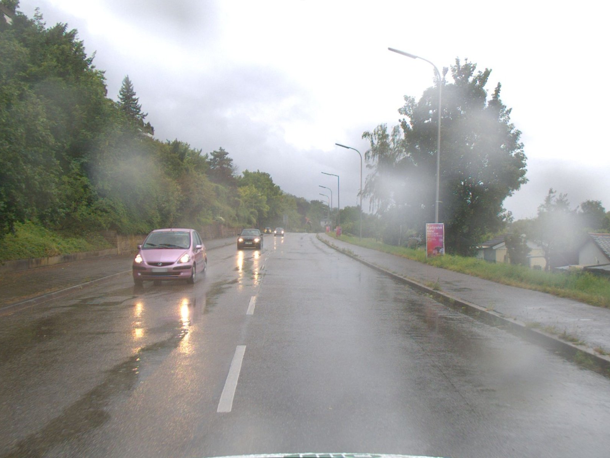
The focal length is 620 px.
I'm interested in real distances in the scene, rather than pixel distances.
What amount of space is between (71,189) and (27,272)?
7727mm

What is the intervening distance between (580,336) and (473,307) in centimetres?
387

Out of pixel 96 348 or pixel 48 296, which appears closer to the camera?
pixel 96 348

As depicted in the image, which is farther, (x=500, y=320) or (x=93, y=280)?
(x=93, y=280)

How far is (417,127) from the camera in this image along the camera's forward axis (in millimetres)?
43770

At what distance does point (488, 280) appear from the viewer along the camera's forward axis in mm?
17759

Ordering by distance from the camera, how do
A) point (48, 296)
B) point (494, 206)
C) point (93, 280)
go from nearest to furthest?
point (48, 296) < point (93, 280) < point (494, 206)

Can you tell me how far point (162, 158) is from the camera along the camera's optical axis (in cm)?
4667

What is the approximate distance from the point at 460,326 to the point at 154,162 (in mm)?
38723

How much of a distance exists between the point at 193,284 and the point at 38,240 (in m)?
8.38

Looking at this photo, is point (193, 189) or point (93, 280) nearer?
point (93, 280)

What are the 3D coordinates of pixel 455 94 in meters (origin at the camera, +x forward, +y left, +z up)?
(41.38, -10.10, 8.58)

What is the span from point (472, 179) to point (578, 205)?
24.4 ft

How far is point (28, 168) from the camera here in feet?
54.1

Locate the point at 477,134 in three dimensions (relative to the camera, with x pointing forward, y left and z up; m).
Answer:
(40.82, -11.45, 5.97)

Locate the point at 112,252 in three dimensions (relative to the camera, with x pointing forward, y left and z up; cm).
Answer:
(2941, 922, -106)

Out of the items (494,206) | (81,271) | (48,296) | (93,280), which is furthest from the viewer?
(494,206)

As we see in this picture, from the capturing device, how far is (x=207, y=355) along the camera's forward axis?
7492mm

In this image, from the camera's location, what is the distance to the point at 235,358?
7.47 metres

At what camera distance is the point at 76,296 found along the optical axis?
14.3m

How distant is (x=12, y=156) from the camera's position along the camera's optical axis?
15511 millimetres

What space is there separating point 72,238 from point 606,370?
79.5 feet

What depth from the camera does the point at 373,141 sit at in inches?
2962
